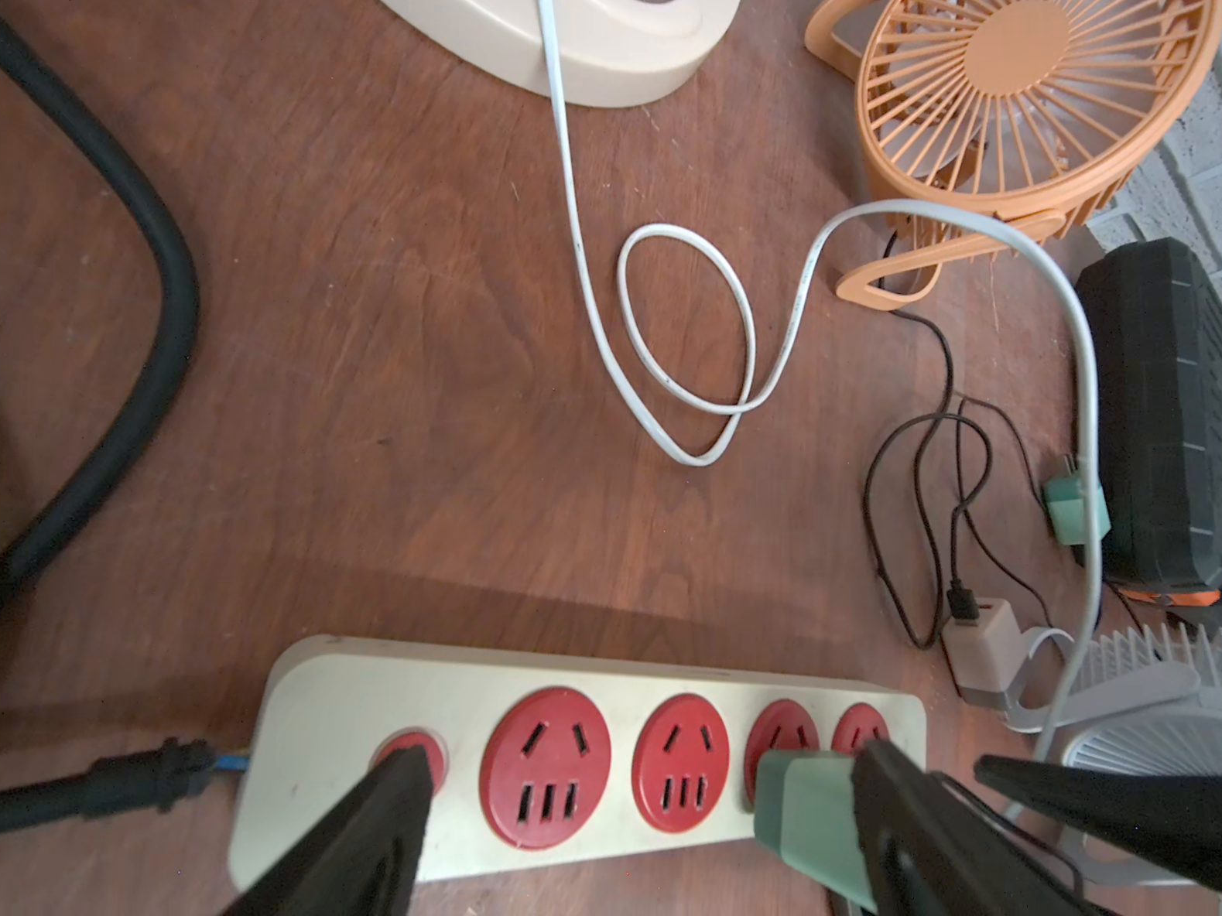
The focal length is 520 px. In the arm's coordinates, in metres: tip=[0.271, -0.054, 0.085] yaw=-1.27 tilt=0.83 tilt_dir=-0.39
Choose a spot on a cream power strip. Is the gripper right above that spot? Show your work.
Cream power strip: pixel (597, 759)
Going straight down, the gripper lands at: (547, 700)
Error right in the picture: about 0.015 m
Error up in the picture: about -0.017 m
Picture right, in the arm's axes = (cos(yaw), sin(yaw)) = (cos(-1.27), sin(-1.27)) = (0.296, -0.955)
Picture up, in the arm's axes = (-sin(yaw), cos(yaw)) = (0.955, 0.296)
Move = error right * picture right + error up * picture up = 0.015 * (0.296, -0.955) + (-0.017) * (0.955, 0.296) = (-0.012, -0.019) m
New position = tip + move = (0.271, -0.054) + (-0.012, -0.019) = (0.259, -0.073) m
Distance to move = sqrt((-0.012)^2 + (-0.019)^2) = 0.022 m
Lined up (within 0.02 m)? 0.022 >= 0.02, so no
